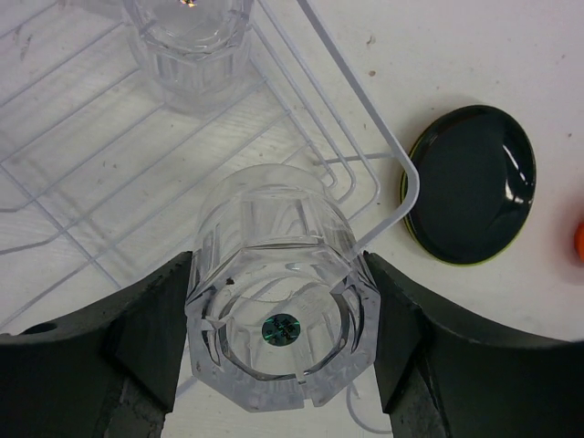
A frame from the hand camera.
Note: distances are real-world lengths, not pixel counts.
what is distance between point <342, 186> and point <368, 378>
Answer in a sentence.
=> Point <342, 186> and point <368, 378> sit about 205 mm from each other.
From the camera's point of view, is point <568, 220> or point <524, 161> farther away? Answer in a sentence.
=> From the camera's viewpoint, the farther of point <524, 161> and point <568, 220> is point <568, 220>.
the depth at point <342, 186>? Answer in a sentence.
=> The scene depth at point <342, 186> is 330 mm.
